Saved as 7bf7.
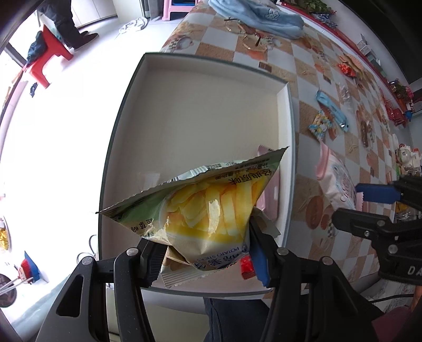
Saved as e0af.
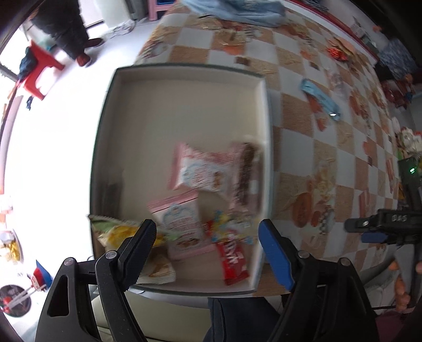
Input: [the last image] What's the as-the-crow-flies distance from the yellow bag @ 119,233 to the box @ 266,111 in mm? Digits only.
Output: 219
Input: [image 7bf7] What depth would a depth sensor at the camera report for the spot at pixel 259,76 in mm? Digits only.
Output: 187
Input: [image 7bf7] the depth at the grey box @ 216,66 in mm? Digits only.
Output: 182
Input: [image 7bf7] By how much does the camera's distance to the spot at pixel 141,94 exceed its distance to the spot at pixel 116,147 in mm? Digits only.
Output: 29
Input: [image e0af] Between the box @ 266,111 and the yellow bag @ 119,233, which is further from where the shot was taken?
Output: box
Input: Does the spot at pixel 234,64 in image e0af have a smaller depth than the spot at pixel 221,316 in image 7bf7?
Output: yes
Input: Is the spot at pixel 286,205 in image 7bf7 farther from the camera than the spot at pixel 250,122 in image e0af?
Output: no
